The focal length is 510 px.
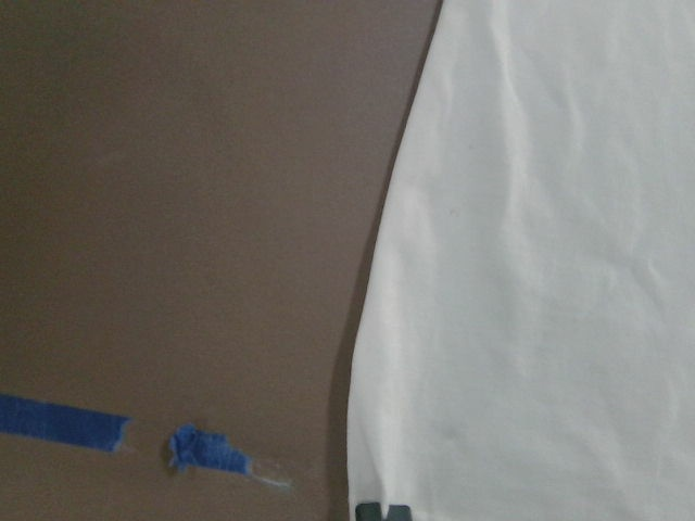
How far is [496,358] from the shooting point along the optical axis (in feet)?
0.59

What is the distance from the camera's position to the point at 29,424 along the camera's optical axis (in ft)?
0.47

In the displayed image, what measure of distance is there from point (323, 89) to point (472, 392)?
0.12 m

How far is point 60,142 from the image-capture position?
0.15m

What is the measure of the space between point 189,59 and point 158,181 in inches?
1.64

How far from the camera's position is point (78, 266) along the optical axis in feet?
0.49

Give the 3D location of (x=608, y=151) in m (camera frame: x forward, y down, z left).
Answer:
(0.198, -0.044, -0.102)

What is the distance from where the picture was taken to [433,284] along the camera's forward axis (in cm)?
17.5

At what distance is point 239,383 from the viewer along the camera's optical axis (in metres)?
0.16

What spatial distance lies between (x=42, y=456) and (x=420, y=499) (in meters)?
0.12

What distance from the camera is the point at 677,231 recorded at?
0.663 ft

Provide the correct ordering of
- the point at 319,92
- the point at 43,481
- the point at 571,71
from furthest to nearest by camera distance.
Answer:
the point at 571,71
the point at 319,92
the point at 43,481

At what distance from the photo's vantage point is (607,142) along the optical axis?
0.20 meters

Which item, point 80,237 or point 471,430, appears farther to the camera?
point 471,430

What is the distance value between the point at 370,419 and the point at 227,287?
0.06 metres

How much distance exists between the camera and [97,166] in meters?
0.15

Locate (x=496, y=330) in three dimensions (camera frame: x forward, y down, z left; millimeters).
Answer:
(179, 24, -53)

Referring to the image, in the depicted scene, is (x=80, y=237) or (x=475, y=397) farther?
(x=475, y=397)

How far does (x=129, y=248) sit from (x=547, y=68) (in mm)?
164

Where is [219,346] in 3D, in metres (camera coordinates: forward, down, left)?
(0.157, 0.026, 0.040)

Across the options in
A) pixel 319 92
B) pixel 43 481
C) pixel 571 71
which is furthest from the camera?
pixel 571 71

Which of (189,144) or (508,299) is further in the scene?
(508,299)

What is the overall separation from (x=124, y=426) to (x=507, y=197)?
148mm
